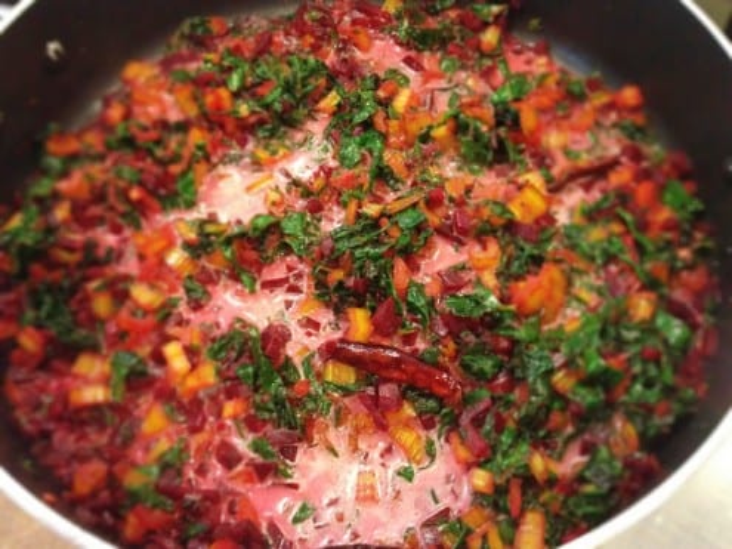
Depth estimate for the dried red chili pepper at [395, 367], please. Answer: 0.426 meters.
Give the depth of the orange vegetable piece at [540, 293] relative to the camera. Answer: 0.507 meters.
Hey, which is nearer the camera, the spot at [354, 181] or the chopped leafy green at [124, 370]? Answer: The spot at [354, 181].
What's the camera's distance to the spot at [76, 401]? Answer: 0.536 meters.
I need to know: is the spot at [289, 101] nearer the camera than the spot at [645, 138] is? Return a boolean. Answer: True
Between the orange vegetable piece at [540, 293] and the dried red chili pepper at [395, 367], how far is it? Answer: 0.106 meters.
